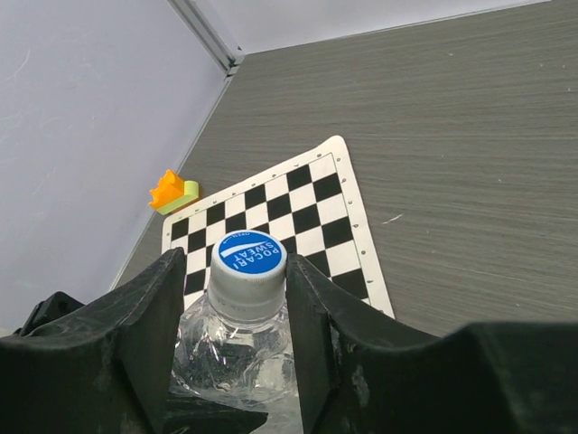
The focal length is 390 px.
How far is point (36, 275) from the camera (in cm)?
65.9
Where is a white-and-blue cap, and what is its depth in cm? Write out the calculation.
Pixel: (245, 293)
Edge pixels: (242, 320), (253, 230)
Apparent size = sqrt((253 - 242)^2 + (320 - 230)^2) = 91 px
True size ≈ 3.4 cm
Distance = focal length * true size / apparent size = 390 * 3.4 / 91 = 14.6 cm
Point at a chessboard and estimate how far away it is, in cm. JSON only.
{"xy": [298, 202], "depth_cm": 53.9}
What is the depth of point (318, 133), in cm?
58.6
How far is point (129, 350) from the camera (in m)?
0.078
